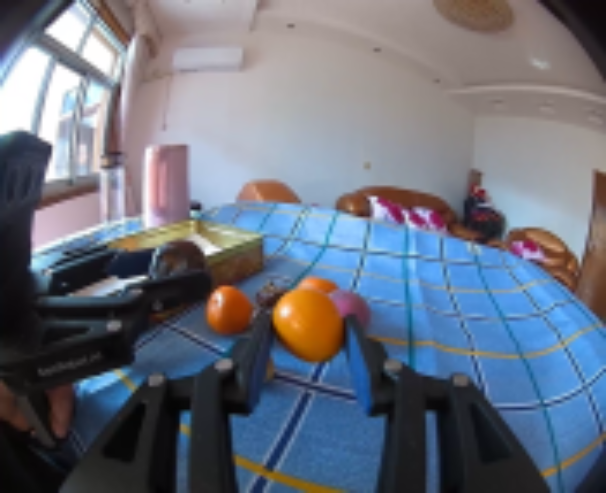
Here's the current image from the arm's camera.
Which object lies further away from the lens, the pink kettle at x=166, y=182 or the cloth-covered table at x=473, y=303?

The pink kettle.

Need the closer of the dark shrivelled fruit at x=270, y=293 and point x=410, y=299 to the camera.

It looks like the dark shrivelled fruit at x=270, y=293 is nearer.

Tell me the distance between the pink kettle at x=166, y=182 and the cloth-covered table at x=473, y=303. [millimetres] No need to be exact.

Straight line: 658 millimeters.

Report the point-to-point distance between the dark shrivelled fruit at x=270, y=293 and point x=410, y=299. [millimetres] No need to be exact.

It's about 188 millimeters.

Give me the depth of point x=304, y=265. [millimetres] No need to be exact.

Around 387 millimeters.

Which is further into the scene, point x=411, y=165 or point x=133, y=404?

point x=411, y=165

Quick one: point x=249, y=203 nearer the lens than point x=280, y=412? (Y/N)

N

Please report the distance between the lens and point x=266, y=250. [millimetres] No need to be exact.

It's about 440 millimeters away.

